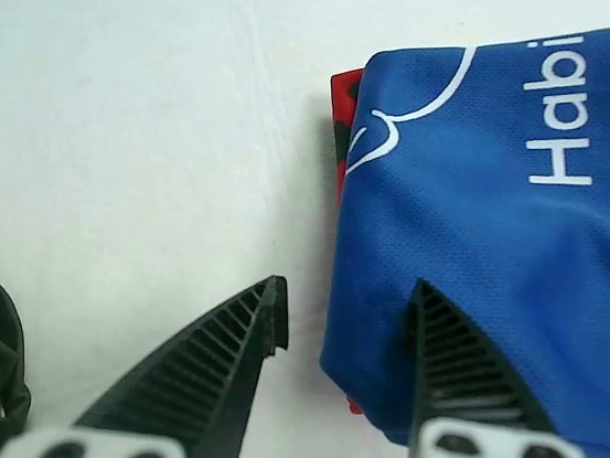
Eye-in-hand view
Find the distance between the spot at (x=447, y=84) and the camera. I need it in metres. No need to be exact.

0.16 m

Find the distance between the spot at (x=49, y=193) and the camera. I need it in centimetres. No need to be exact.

22 cm

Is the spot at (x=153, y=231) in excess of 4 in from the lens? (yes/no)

yes

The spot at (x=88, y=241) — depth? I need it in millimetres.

206 mm

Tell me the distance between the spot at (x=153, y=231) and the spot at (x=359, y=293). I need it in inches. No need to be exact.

4 in

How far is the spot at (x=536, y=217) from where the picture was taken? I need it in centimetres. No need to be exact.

14 cm

